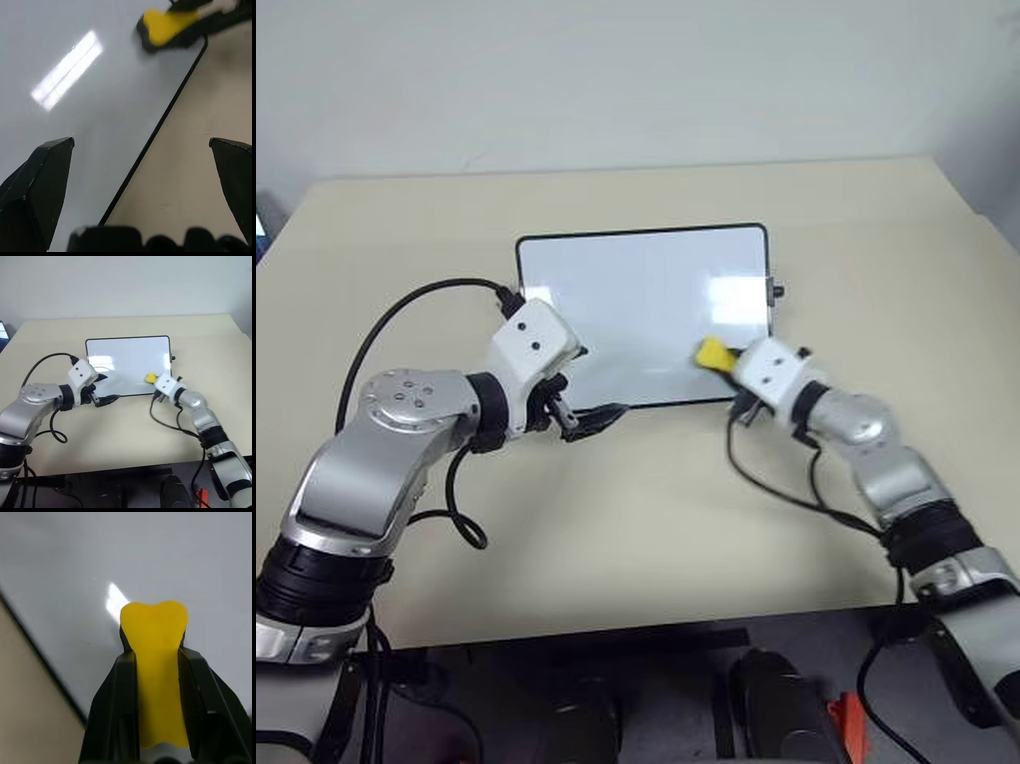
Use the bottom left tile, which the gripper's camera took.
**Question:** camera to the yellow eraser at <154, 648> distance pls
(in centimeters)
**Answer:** It's 9.7 centimeters away.

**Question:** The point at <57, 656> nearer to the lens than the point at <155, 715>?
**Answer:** No

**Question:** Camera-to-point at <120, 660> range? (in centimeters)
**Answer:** The point at <120, 660> sits about 8.3 centimeters away.

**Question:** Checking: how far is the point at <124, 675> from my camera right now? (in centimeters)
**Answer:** Roughly 7.3 centimeters from the viewpoint.

